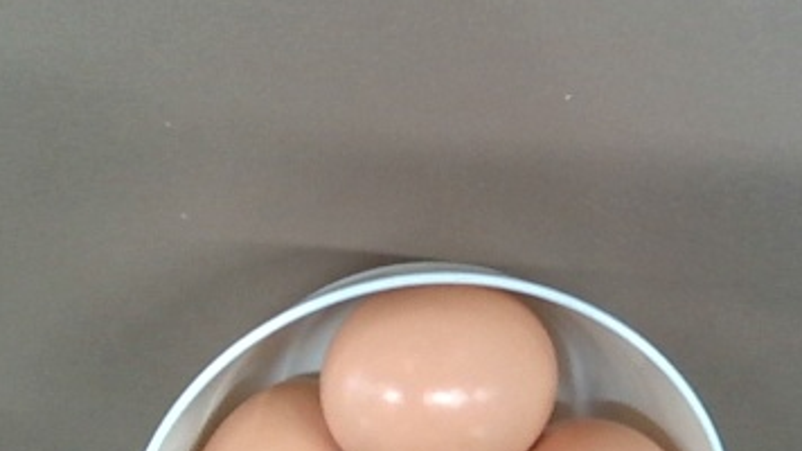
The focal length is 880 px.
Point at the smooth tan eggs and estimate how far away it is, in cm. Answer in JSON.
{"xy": [440, 384], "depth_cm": 15.3}
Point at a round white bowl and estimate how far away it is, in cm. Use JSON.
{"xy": [694, 443], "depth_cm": 17.9}
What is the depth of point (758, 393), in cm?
22.0
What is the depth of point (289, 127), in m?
0.186
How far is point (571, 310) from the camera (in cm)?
17.6
